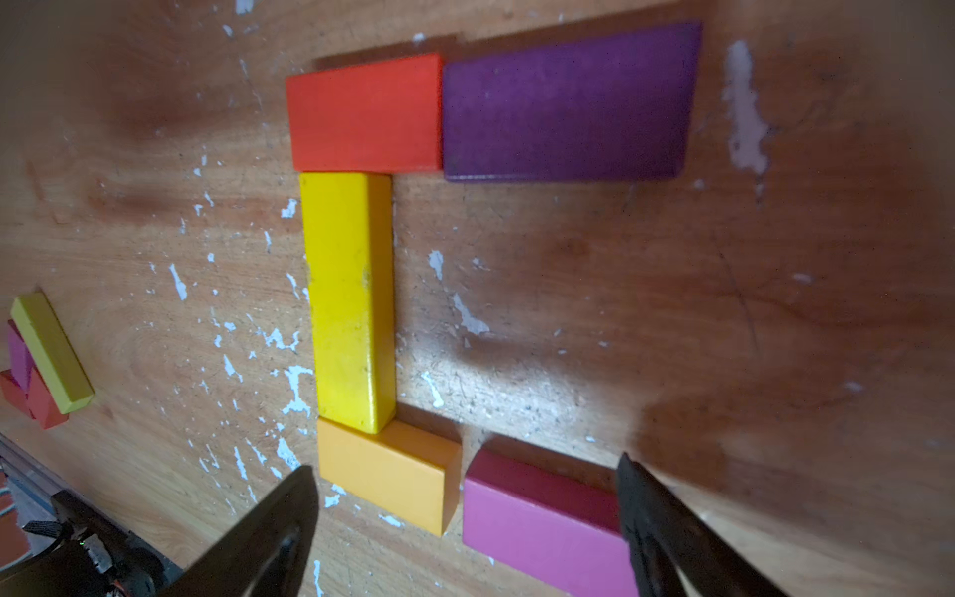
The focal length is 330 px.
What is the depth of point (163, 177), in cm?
17.4
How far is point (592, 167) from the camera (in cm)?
8.0
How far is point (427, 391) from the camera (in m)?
0.132
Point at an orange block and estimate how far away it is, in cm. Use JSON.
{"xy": [384, 469], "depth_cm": 12.9}
